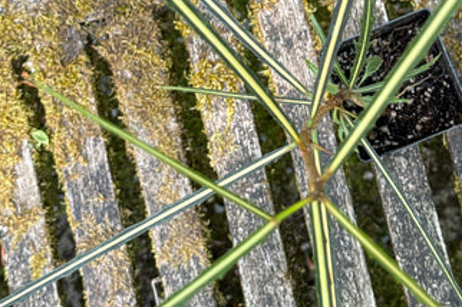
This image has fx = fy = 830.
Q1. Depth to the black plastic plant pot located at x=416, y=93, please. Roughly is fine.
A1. It's roughly 24 in from the lens.

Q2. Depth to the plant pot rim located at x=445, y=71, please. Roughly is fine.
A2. It's roughly 23 in from the lens.

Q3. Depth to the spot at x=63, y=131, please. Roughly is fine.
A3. It's roughly 26 in from the lens.

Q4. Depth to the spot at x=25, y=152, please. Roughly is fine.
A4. It's roughly 26 in from the lens.

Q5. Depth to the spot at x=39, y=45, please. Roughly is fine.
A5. It's roughly 26 in from the lens.

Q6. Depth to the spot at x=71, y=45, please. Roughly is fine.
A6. It's roughly 26 in from the lens.

